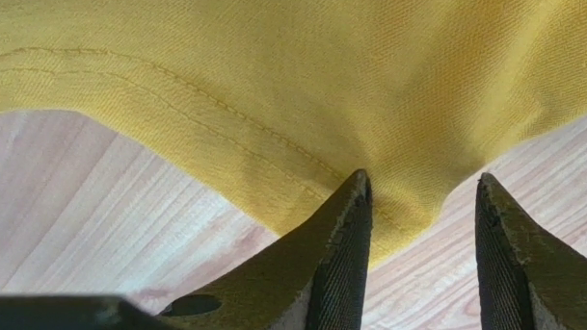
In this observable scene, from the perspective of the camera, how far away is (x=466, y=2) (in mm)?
113

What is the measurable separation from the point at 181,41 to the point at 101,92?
24 mm

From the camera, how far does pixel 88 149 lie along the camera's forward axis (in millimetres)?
179

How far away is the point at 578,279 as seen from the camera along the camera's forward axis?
0.265 ft

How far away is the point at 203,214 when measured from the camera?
7.70 inches

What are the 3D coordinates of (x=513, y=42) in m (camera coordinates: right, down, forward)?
(0.043, -0.024, 0.115)

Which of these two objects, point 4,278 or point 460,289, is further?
point 4,278

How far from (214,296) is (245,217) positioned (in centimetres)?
11.2

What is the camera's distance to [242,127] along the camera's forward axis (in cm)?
14.9

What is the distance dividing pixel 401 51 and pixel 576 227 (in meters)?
0.086

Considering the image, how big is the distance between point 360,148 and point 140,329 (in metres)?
0.112

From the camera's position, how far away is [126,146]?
17.5cm

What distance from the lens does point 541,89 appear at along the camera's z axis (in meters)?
0.122

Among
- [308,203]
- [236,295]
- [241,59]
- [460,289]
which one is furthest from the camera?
[460,289]

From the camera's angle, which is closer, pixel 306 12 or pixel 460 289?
pixel 306 12

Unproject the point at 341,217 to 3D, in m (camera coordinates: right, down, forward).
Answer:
(0.009, 0.009, 0.113)

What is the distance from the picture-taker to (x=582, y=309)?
6.9cm

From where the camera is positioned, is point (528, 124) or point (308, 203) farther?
point (308, 203)

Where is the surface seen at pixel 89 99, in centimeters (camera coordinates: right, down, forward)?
(-4.4, -1.5, 14.9)

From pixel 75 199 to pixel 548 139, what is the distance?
0.449 ft

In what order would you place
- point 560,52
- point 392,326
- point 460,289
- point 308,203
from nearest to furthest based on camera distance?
point 560,52, point 308,203, point 460,289, point 392,326

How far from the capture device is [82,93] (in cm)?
14.8

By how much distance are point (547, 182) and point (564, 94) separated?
43 mm
